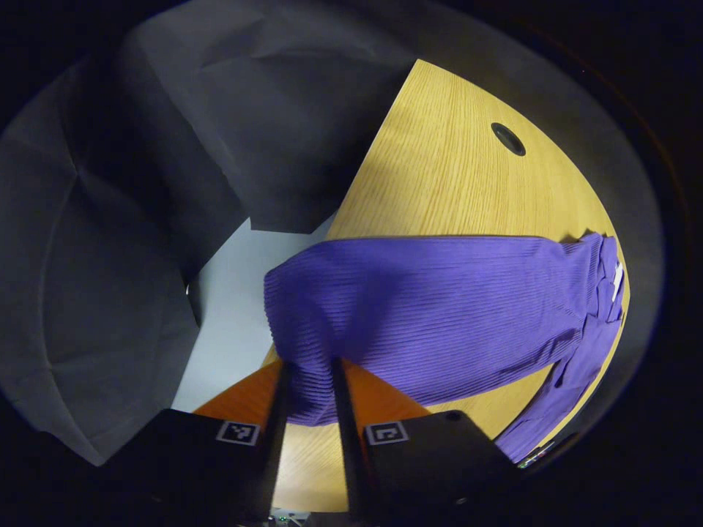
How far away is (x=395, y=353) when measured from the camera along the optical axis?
0.452 ft

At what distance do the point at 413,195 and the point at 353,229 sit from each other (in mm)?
51

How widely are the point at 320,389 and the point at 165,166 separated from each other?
50.2cm

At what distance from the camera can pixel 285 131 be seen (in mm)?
381

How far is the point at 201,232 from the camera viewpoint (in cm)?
58.7

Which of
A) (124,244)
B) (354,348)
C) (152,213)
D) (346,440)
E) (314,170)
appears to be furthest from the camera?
(314,170)

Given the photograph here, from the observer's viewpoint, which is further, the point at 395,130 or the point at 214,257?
the point at 214,257

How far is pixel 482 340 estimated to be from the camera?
0.152 m

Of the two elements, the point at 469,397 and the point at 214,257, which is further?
the point at 214,257

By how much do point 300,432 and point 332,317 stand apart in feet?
0.325

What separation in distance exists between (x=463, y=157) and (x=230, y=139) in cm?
42.8

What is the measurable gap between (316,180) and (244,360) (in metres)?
0.776

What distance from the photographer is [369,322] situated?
137 mm

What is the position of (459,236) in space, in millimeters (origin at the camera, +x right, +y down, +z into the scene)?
(77, -22, 153)

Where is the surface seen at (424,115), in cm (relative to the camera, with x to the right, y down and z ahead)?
(7.1, -14.5, 16.0)

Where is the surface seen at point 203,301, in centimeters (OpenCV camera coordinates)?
(-55.8, 16.4, 75.0)

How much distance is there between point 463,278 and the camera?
151 millimetres

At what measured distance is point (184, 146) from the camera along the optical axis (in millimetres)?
322

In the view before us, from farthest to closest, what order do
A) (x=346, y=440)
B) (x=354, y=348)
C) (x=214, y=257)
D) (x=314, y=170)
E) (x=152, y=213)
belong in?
(x=214, y=257) → (x=314, y=170) → (x=152, y=213) → (x=354, y=348) → (x=346, y=440)

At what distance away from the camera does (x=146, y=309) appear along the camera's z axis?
29.8cm

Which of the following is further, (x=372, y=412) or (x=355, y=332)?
(x=355, y=332)

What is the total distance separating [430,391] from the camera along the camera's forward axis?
0.438 ft

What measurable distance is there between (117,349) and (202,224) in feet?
1.542
